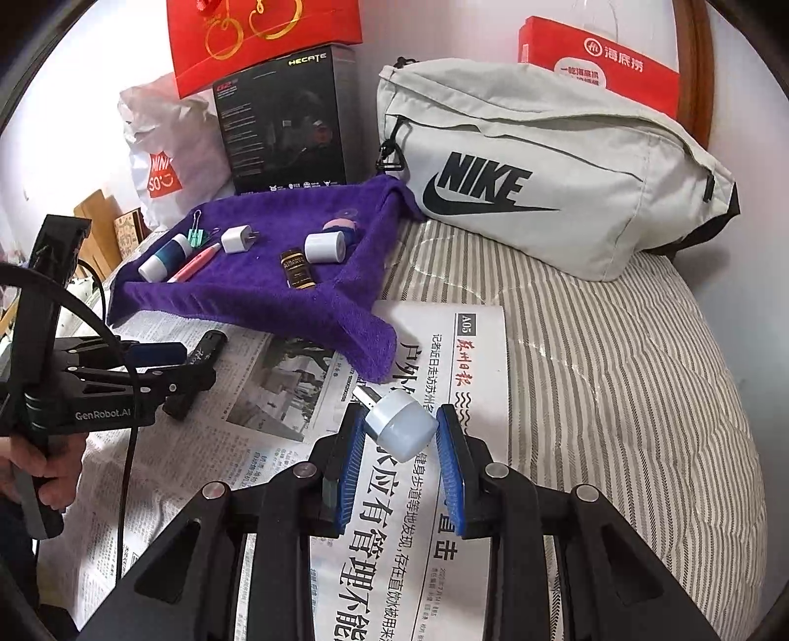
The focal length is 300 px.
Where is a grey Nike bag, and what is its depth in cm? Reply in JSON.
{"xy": [552, 165], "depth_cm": 20.3}
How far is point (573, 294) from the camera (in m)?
0.239
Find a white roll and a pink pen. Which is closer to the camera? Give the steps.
White roll: pixel (321, 248), depth ≈ 25.8 cm
Pink pen: pixel (206, 254), depth ≈ 30.1 cm
Comparison: 25.8 < 30.1
Answer: white roll
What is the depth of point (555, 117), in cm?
19.1
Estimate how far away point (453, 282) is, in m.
0.256
